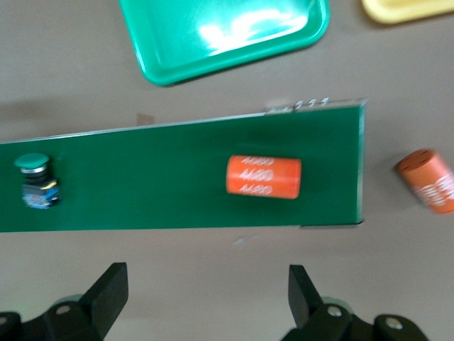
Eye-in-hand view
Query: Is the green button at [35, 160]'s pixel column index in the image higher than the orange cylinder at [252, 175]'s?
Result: No.
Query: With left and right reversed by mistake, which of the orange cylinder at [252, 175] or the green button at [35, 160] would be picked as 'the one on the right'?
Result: The green button.
